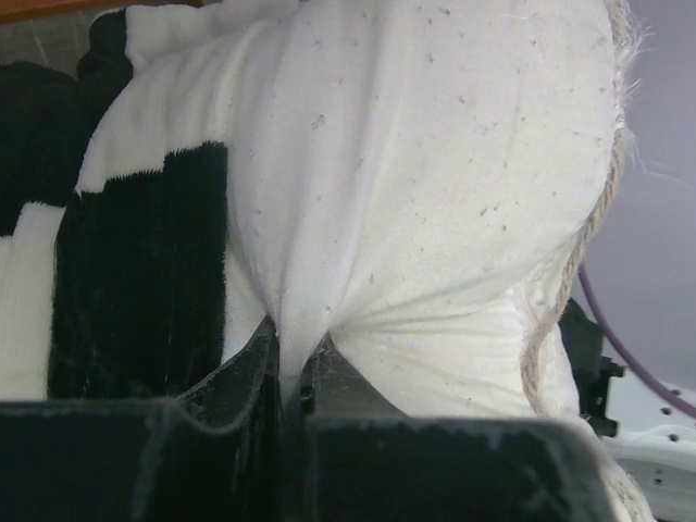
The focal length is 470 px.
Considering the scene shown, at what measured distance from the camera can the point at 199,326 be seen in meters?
0.160

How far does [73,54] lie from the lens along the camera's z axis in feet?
1.356

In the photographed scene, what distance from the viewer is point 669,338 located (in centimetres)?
73.5

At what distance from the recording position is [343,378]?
91mm

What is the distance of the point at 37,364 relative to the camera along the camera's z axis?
163 mm

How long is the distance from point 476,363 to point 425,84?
0.270 feet

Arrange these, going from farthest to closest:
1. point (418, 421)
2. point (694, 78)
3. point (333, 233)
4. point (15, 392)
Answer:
point (694, 78), point (15, 392), point (333, 233), point (418, 421)

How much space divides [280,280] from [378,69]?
68 mm

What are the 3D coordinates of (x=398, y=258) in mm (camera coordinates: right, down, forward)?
(14, -1, 130)

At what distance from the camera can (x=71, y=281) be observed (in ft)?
0.564

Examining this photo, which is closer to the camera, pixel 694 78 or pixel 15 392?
pixel 15 392

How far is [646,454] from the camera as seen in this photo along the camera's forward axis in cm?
35.1

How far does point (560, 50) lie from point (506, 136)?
0.030m

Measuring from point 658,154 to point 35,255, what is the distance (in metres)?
0.750

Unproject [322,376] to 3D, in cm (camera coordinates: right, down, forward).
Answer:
(-0.5, 2.3, 9.1)

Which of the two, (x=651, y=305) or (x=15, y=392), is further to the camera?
(x=651, y=305)

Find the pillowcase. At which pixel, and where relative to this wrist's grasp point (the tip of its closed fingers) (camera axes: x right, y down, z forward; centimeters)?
[141, 262], offset (-6.2, -1.8, 2.4)

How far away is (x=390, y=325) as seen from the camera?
13.4 cm
